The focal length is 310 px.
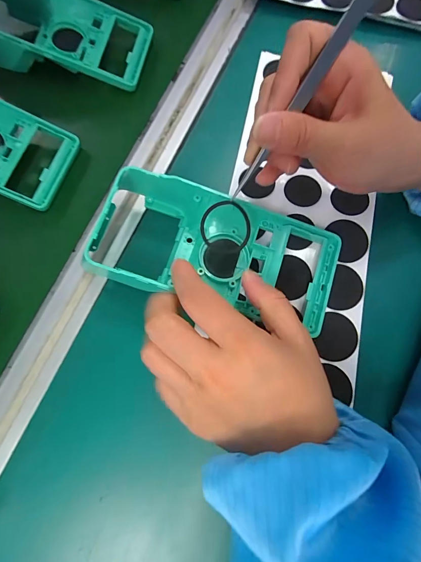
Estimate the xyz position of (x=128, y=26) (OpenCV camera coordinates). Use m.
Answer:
(-0.087, -0.265, 0.328)

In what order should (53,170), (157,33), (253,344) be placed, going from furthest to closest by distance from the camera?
(157,33) → (53,170) → (253,344)

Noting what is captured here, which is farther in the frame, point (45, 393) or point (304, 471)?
point (45, 393)

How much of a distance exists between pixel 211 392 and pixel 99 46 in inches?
13.79

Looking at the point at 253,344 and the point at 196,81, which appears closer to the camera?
the point at 253,344

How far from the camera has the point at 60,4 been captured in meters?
0.323

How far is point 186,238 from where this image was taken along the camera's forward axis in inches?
10.01

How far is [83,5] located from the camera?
1.046ft

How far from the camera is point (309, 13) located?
324 millimetres

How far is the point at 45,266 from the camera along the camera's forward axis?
0.931ft

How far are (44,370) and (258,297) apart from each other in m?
0.180

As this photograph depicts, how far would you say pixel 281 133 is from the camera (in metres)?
0.169

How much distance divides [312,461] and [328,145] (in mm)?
154

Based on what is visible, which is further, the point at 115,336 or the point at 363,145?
the point at 115,336

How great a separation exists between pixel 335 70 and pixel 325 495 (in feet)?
0.655

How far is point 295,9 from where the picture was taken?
323 millimetres

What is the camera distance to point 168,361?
160 millimetres

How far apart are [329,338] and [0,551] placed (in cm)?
27.6

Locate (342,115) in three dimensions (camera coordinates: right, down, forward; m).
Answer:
(0.074, -0.093, 0.177)

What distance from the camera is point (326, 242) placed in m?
0.229

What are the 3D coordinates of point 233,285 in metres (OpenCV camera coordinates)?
(0.016, 0.004, 0.225)

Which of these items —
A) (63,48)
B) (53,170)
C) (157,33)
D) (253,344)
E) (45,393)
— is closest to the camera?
(253,344)

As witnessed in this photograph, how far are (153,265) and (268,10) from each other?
0.298m
